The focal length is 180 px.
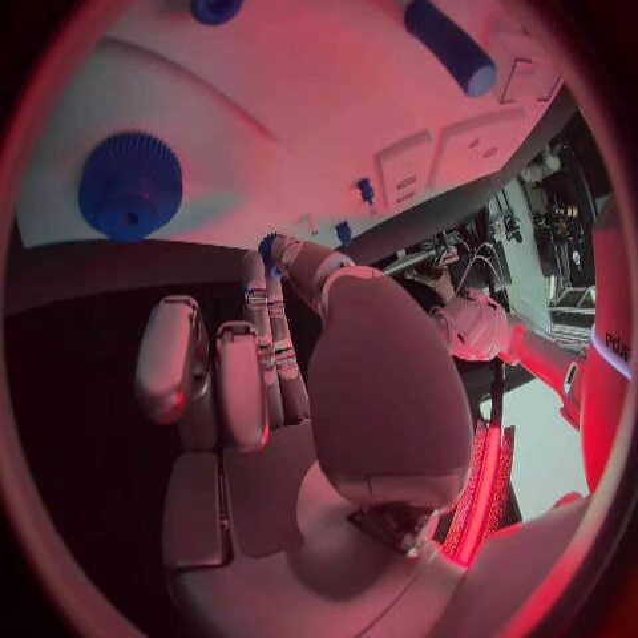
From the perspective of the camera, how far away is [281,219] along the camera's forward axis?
18.3cm

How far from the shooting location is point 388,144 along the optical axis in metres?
0.114

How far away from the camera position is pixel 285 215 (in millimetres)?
178

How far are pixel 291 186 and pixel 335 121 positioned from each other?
6.2 centimetres

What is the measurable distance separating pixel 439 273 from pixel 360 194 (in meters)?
1.621

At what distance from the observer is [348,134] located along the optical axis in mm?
99

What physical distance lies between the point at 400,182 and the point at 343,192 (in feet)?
0.231

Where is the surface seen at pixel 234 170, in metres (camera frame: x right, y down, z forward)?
(-0.053, -0.081, 0.100)

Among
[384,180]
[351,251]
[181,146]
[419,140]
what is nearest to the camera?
[181,146]

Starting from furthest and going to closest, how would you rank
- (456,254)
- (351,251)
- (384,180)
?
(456,254)
(351,251)
(384,180)

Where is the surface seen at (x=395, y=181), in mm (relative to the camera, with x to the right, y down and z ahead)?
(91, -123, 166)

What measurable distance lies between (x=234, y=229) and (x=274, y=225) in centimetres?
4.5

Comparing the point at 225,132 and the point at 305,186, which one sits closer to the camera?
the point at 225,132

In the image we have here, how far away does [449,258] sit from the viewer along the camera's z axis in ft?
4.045

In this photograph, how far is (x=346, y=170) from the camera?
139 millimetres

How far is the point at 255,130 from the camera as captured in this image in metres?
0.078

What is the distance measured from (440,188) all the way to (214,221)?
301 millimetres

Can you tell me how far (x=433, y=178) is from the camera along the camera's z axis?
17.5 centimetres

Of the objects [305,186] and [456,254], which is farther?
[456,254]

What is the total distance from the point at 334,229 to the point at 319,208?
0.074 meters

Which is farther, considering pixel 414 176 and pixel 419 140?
pixel 414 176

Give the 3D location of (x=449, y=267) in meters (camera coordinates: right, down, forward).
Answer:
(1.191, -0.364, 1.283)

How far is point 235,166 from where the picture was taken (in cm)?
9.7
